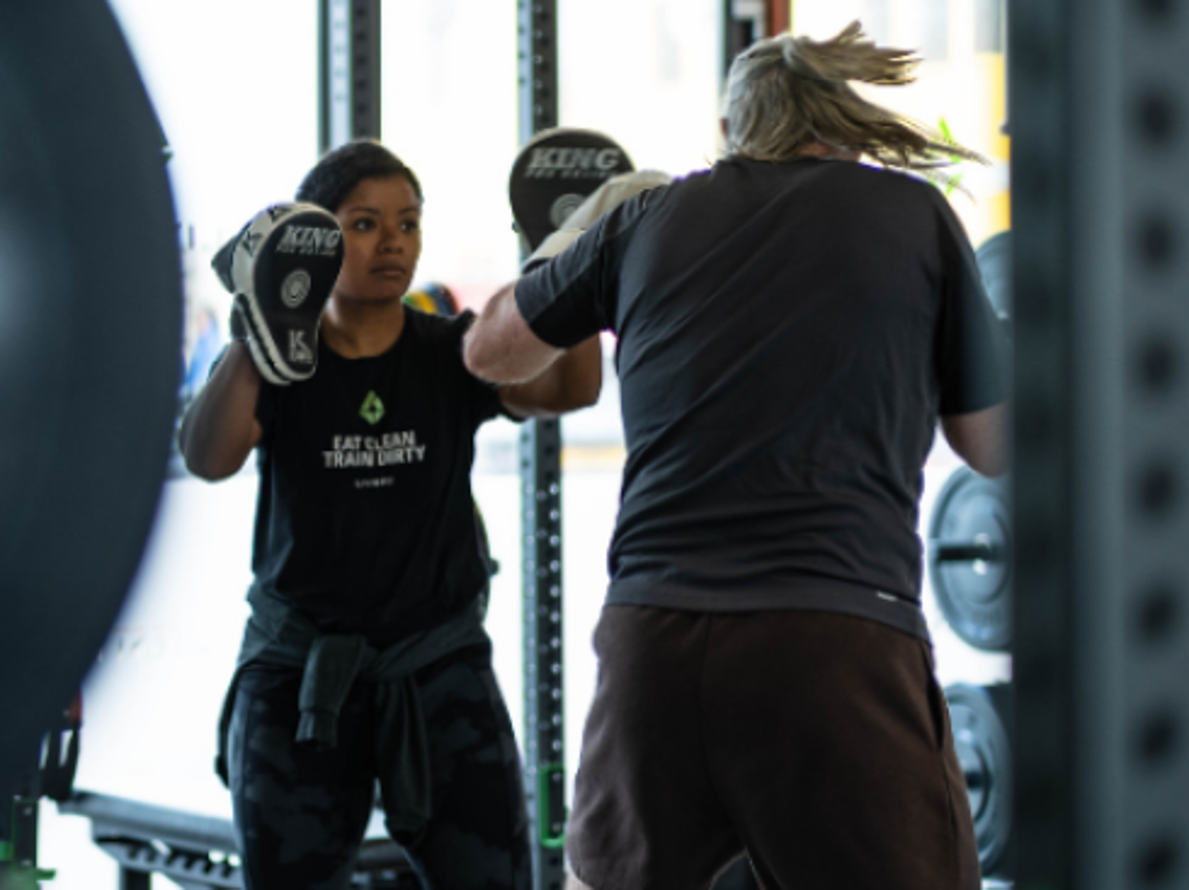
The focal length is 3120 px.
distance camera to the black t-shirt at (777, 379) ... 4.8 metres
